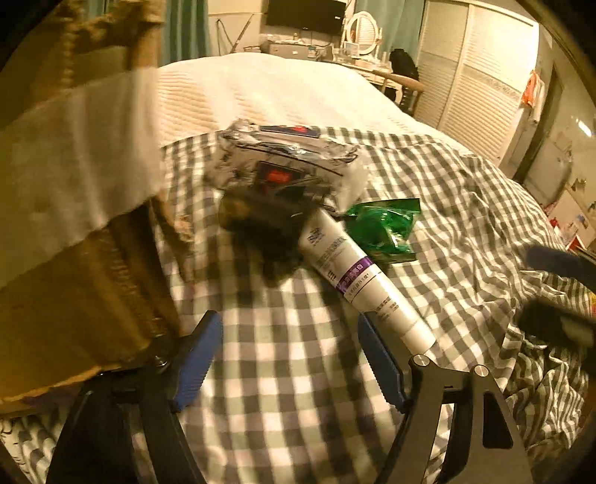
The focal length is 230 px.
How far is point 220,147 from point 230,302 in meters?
0.130

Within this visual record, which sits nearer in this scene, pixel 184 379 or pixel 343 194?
pixel 184 379

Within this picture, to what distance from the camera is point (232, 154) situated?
0.179 metres

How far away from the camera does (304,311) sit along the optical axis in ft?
0.457

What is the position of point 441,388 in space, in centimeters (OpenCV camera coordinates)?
(5.0, 4.4, 5.4)

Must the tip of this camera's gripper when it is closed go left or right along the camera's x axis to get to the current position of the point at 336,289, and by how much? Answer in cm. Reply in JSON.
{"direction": "right", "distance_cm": 2.9}

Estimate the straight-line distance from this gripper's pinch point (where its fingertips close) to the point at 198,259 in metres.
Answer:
0.074

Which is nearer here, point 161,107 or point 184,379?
point 184,379

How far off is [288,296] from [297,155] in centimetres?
11.5

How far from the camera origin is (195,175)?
20.3cm

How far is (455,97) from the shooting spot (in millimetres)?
1434

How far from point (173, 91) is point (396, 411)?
49.4cm

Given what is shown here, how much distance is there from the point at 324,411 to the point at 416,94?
275.5 centimetres

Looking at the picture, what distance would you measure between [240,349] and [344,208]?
14.3 centimetres

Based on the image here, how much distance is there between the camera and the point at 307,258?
14.7cm

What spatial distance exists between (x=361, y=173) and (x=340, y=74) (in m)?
0.491

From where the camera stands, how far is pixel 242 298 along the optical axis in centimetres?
14.0

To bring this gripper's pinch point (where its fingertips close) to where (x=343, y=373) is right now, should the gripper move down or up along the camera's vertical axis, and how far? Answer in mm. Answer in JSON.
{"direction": "down", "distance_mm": 33}

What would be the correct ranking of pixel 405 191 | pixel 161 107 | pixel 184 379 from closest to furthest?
pixel 184 379 → pixel 405 191 → pixel 161 107

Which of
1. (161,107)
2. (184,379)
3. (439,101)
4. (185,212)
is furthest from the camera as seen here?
(439,101)

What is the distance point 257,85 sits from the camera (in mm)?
319

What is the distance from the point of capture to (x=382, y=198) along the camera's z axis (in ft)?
0.697

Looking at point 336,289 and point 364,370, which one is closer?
point 364,370

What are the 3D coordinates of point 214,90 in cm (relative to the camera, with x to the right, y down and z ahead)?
(-12.5, -26.9, 29.1)

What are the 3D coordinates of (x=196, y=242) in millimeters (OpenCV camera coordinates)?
(-69, -9, 161)

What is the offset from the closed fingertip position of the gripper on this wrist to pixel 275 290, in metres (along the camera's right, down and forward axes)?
(-0.009, -0.012, 0.015)

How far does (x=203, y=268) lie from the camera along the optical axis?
0.148 meters
